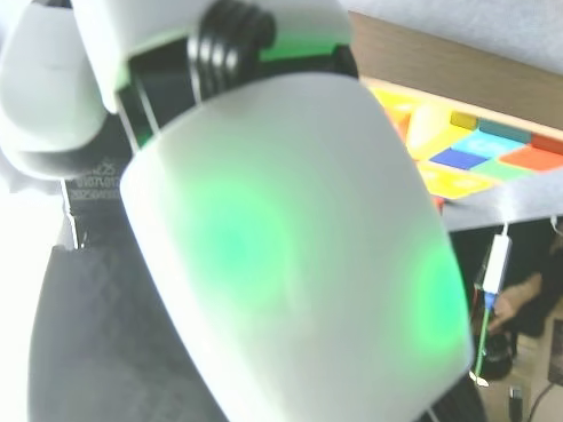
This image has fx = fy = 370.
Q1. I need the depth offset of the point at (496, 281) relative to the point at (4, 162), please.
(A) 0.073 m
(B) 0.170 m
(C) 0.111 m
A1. (B)

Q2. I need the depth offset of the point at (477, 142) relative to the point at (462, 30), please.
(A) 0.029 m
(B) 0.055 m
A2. (A)

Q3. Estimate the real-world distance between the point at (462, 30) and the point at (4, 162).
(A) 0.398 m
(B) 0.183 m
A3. (A)

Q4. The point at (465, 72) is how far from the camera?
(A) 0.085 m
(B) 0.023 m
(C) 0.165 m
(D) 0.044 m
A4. (C)

